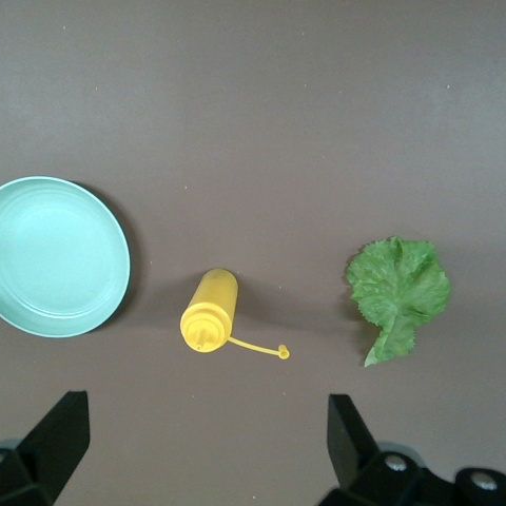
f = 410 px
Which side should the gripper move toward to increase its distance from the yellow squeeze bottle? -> Right.
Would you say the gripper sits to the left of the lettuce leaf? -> Yes.
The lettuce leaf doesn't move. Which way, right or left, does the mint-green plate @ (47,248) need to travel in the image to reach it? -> Right.
